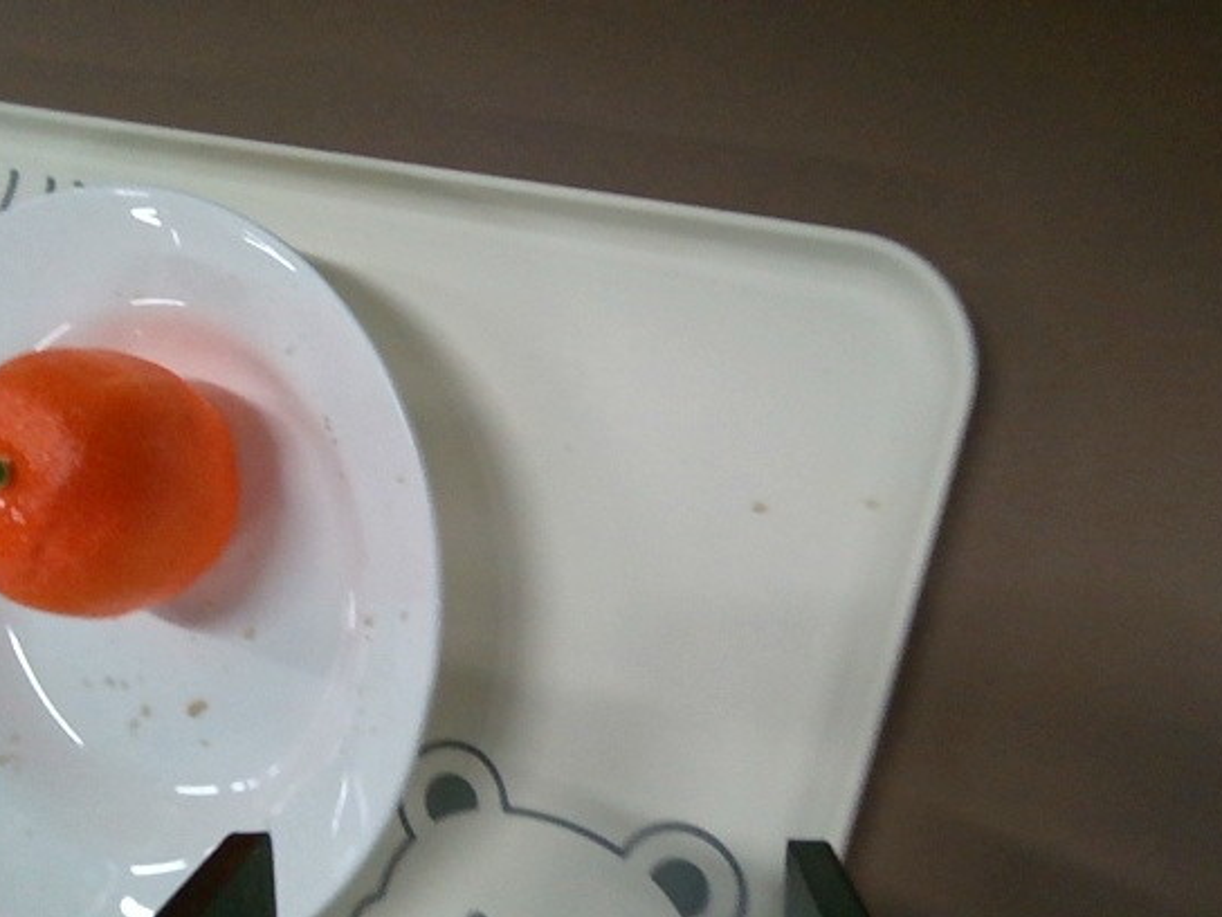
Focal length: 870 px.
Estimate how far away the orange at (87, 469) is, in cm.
23.0
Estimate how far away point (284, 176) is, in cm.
26.6
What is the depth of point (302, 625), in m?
0.27
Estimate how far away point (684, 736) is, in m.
0.23
